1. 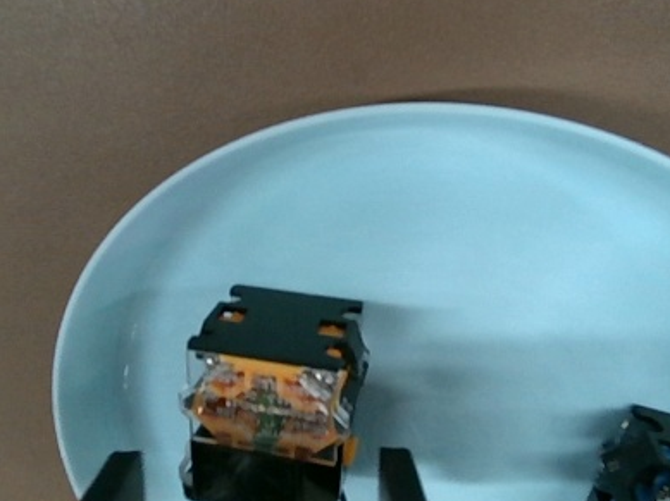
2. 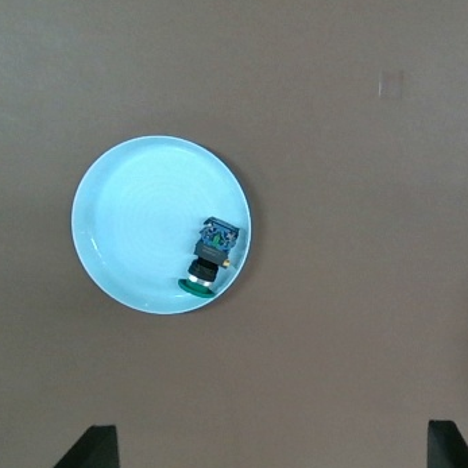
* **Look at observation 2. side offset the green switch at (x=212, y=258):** 87 millimetres left
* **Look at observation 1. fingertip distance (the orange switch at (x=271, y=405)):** 37 millimetres
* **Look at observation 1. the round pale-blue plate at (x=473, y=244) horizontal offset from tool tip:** 46 millimetres right
